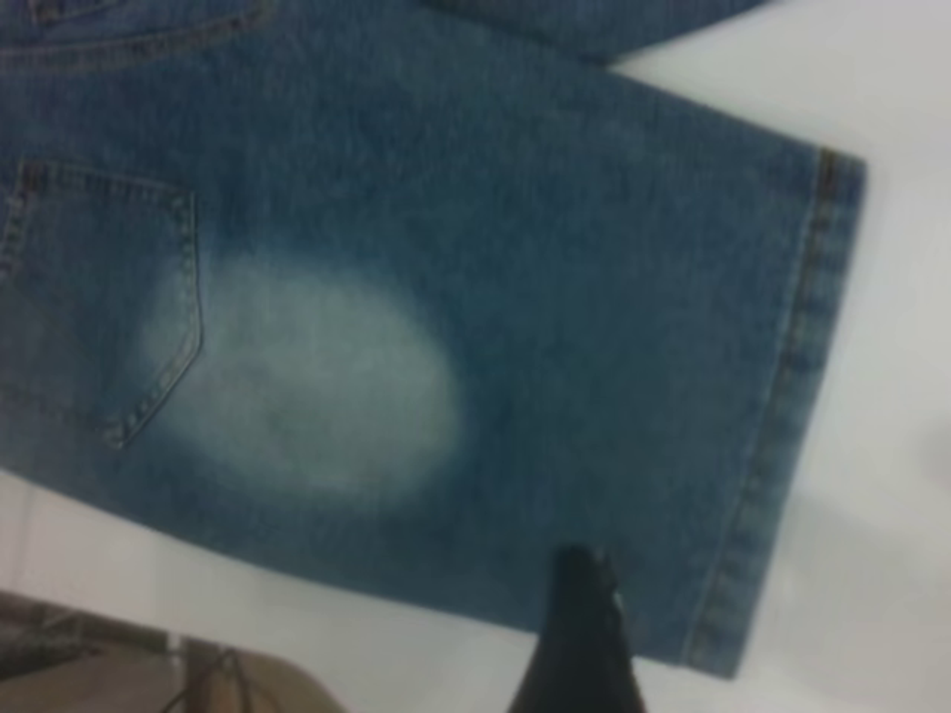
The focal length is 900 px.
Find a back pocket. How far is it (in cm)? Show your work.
Pixel: (100, 320)
Edge pixels: (100, 173), (100, 435)
Apparent size = 435 - 173 = 262 px
True size ≈ 12.1 cm
Distance = focal length × true size / apparent size = 900 × 12.1 / 262 = 41.6 cm
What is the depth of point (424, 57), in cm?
37.1
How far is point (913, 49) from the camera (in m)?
0.309
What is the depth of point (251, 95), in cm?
39.8
